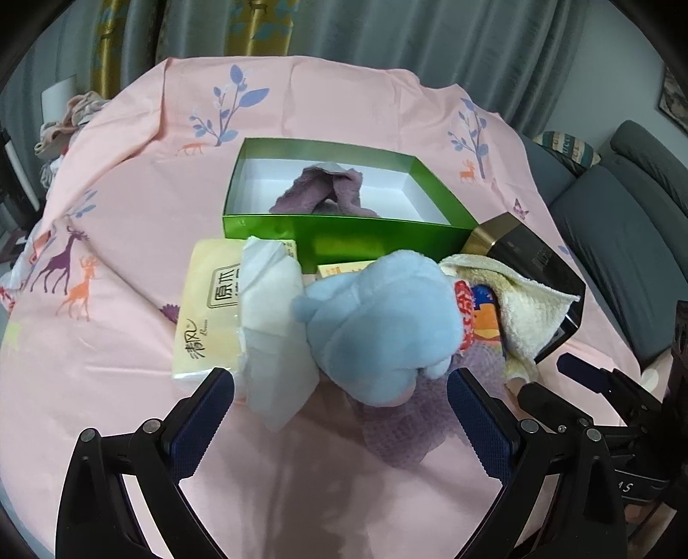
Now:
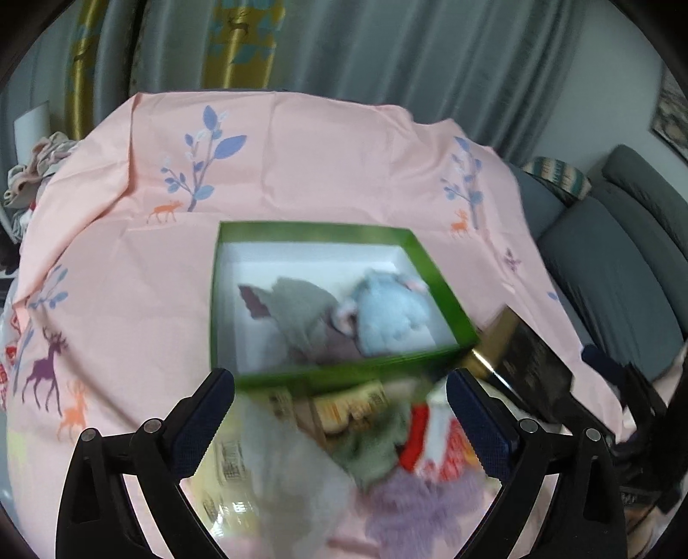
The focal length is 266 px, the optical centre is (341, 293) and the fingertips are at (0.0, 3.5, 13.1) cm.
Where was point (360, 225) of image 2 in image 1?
[369, 148]
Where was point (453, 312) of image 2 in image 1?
[457, 215]
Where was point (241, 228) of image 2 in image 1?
[263, 145]
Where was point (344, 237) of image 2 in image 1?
[356, 159]
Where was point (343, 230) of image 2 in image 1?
[355, 151]
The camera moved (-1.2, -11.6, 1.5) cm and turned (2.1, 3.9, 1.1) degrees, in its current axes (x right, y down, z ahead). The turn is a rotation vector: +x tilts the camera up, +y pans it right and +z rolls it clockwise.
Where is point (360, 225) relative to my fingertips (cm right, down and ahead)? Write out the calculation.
Same point in image 1: (369, 148)
Lens distortion: too large to triangulate
Depth by eye ≈ 35.4 cm
Right of the camera ≈ 2.5 cm
Down from the camera ≈ -9.2 cm
From the fingertips = (right, down, depth) - fingertips = (2.5, -9.2, 35.4) - (0.0, 3.5, 13.1) = (2.5, -12.7, 22.3) cm
Between the fingers? no
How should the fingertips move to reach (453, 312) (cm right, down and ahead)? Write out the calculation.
Same point in image 1: (457, 215)
Lens distortion: too large to triangulate
Depth by eye ≈ 30.5 cm
Right of the camera ≈ 13.7 cm
Down from the camera ≈ 2.4 cm
From the fingertips = (right, down, depth) - fingertips = (13.7, 2.4, 30.5) - (0.0, 3.5, 13.1) = (13.7, -1.1, 17.4) cm
Between the fingers? no
